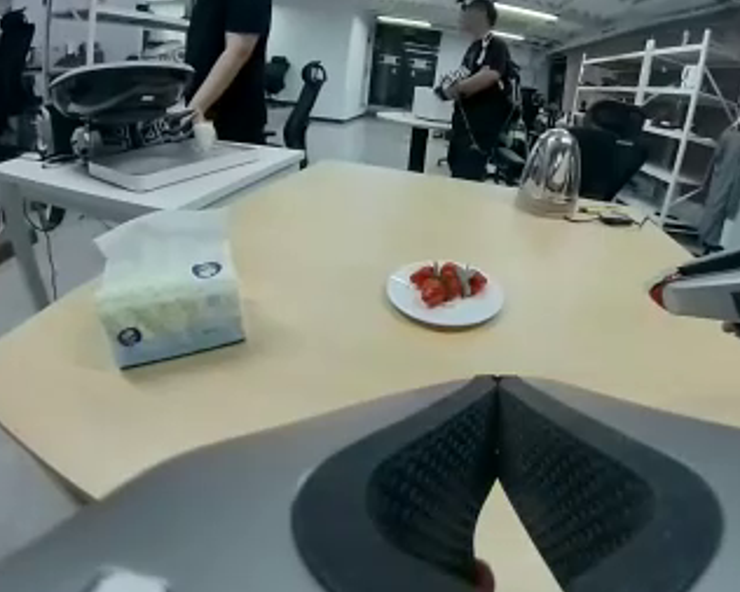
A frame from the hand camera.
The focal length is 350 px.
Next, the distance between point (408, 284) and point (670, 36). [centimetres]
approximately 477.6 centimetres
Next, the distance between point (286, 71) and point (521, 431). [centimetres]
approximately 630.1 centimetres
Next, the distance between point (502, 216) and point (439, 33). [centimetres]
approximately 489.2 centimetres
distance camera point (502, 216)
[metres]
approximately 0.731 metres
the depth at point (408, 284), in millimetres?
approximately 466 millimetres
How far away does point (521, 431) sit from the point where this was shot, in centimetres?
approximately 9.8 centimetres
